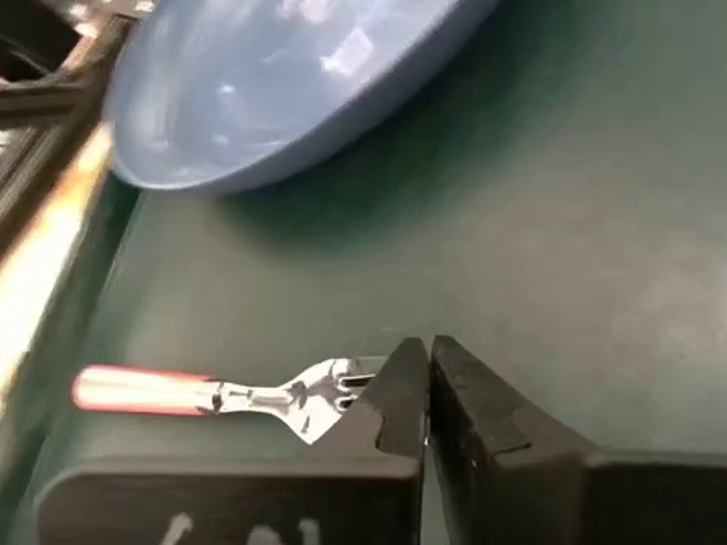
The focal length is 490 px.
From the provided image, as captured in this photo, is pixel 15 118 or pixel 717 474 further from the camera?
pixel 15 118

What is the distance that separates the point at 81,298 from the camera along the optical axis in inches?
10.13

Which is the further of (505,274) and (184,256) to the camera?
(184,256)

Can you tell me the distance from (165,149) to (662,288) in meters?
0.218

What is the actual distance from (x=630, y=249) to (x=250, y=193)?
16.0 centimetres

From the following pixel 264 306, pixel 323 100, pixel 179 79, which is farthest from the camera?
pixel 179 79

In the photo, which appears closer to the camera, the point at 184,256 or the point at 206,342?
the point at 206,342

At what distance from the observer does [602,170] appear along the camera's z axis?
13.2 centimetres

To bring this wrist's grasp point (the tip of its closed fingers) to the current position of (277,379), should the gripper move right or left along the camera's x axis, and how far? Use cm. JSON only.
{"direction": "left", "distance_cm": 4.3}

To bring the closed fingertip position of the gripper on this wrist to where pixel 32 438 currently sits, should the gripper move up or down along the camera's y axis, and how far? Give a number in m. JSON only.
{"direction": "down", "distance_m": 0.059}

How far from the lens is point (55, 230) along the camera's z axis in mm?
335

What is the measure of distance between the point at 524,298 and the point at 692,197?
0.153ft

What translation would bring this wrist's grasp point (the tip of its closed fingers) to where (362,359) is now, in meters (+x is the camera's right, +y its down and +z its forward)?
(-0.013, 0.008, 0.042)

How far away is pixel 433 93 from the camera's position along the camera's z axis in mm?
182

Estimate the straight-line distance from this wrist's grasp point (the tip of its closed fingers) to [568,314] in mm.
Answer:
42

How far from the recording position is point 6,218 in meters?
0.361

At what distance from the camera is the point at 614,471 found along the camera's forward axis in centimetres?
3.5

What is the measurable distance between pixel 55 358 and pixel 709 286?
0.273 m

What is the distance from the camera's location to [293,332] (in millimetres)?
174

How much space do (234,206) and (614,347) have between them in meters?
0.170

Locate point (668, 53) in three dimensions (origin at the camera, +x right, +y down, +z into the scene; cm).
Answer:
(8.6, -6.2, 13.5)

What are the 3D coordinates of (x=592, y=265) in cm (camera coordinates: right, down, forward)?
(5.9, -0.2, 12.4)

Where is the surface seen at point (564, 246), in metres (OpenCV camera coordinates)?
(0.054, -0.007, 0.130)

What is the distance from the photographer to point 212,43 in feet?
0.913

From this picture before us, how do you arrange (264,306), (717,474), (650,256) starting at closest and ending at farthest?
(717,474), (650,256), (264,306)

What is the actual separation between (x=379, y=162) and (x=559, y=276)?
0.084 meters

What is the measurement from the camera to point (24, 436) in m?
0.232
